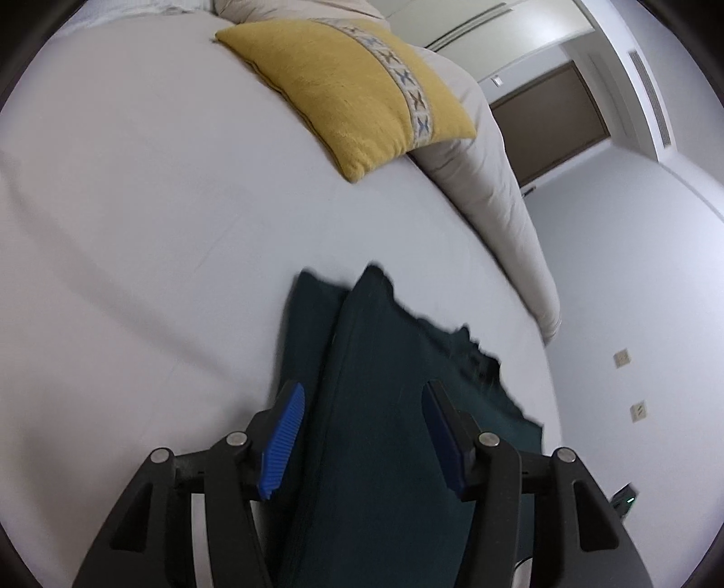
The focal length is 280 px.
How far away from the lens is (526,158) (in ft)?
6.74

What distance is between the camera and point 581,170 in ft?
5.84

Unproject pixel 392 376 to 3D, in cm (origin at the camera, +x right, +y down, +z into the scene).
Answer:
(2.4, 5.2, 20.8)

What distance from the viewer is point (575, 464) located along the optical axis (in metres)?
0.06

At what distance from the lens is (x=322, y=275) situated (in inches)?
8.43

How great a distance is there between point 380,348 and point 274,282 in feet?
0.31

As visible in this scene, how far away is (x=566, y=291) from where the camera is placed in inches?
58.17

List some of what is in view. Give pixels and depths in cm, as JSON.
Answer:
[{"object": "dark green garment", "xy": [385, 407], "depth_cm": 18.7}, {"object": "yellow cushion", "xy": [353, 91], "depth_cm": 29.6}, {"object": "white bed", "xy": [136, 204], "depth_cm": 11.9}, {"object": "rolled beige duvet", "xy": [493, 195], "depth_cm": 59.2}]

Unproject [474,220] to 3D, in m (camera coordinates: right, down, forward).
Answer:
(0.288, -0.227, 0.643)

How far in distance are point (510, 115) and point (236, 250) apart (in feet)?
9.23

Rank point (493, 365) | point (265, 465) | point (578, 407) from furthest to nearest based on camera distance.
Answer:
point (578, 407) > point (493, 365) > point (265, 465)

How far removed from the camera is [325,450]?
0.14 metres

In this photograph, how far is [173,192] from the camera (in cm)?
14.2

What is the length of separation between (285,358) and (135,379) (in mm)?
86

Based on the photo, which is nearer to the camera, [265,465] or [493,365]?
[265,465]

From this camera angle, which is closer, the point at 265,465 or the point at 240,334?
the point at 265,465

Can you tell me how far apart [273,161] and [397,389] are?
23.4 cm

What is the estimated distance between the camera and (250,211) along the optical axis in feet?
0.61
